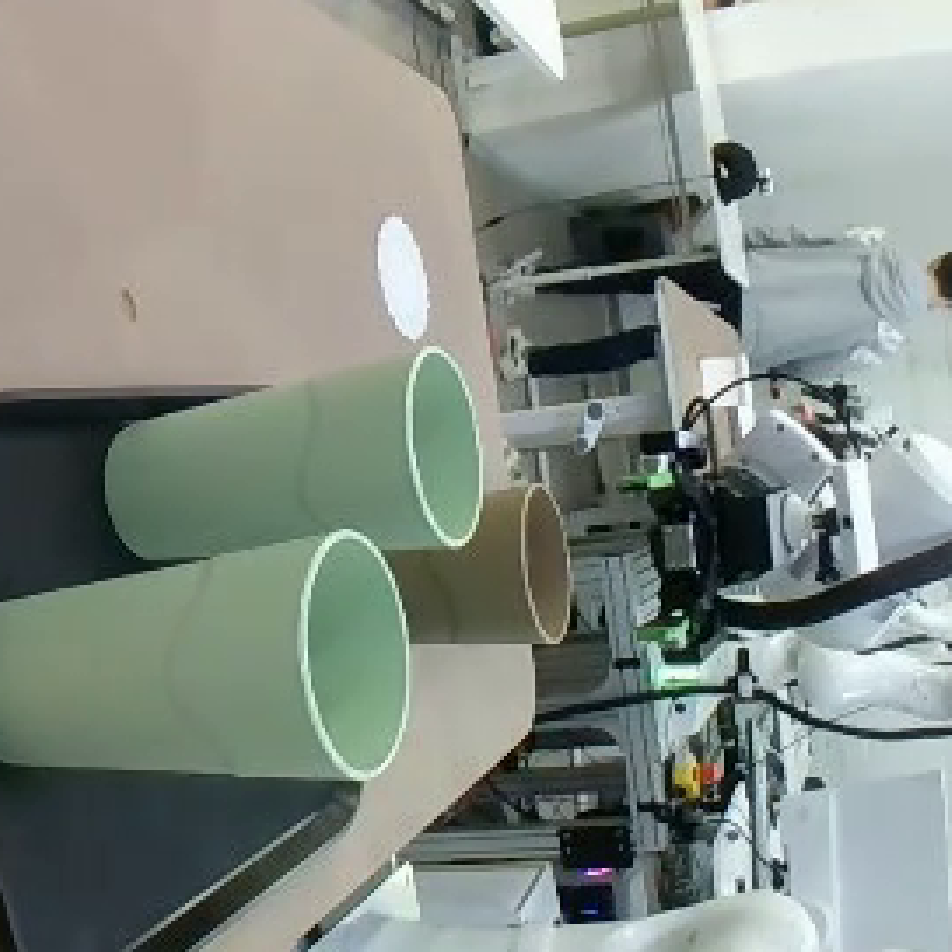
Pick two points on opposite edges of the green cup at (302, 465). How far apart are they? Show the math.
Physical size ≈ 17.1 cm
Edge pixels: (106, 494), (476, 441)
Size in pixels = √((476 - 106)² + (494 - 441)²) = 374 px
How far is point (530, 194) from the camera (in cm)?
450.6
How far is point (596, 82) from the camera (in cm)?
411.7
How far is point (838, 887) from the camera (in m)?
2.567
